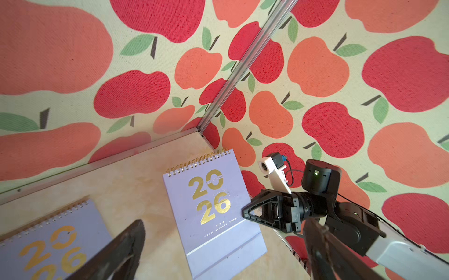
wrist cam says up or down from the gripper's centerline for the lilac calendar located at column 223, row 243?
down
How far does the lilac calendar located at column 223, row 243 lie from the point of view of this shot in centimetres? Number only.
28.5
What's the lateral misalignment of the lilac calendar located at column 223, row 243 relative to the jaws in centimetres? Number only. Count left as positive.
-0.4
